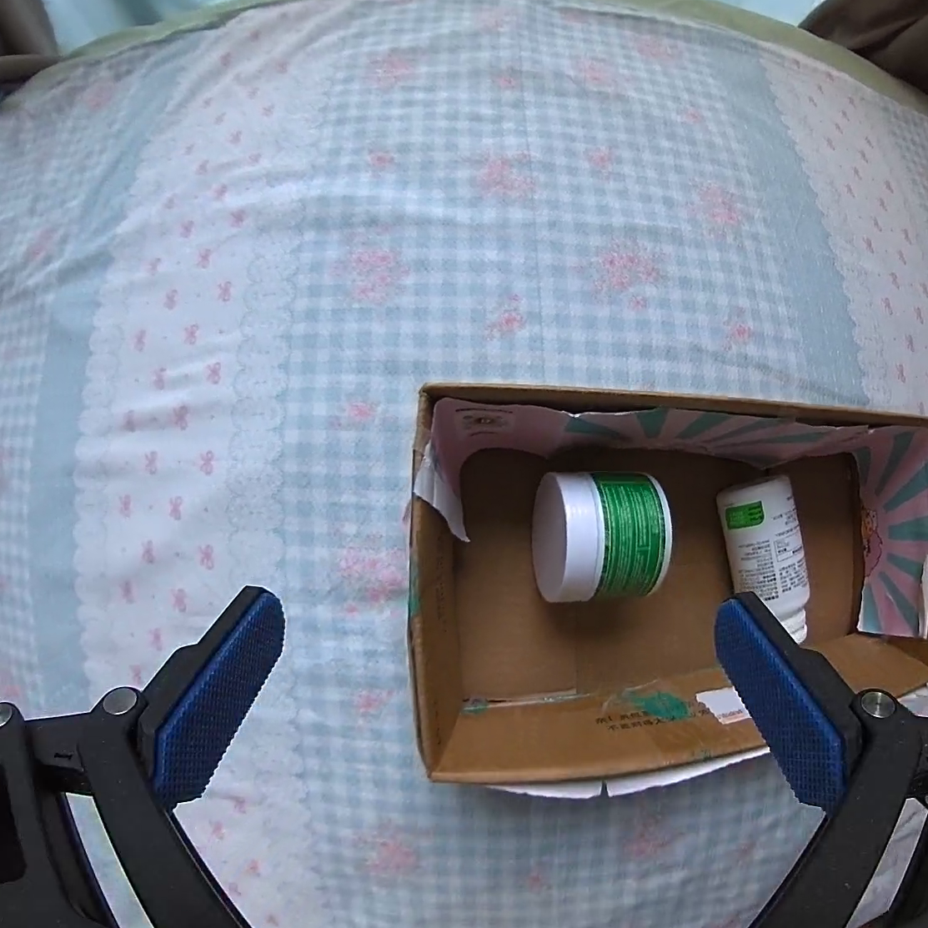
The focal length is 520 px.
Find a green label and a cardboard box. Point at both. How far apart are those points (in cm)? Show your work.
Green label: pixel (633, 511), depth: about 24.3 cm
Cardboard box: pixel (526, 688), depth: about 28.7 cm
Difference in the image plane: about 12.5 cm
Depth difference = 28.7 - 24.3 = 4.4 cm
Straight-line distance = sqrt(difference in the image plane^2 + depth difference^2) = sqrt(12.5^2 + 4.4^2) = 13.3 cm
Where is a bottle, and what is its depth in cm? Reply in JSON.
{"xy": [762, 534], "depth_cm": 27.2}
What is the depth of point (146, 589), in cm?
27.8
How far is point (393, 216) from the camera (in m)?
0.327
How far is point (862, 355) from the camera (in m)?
0.340
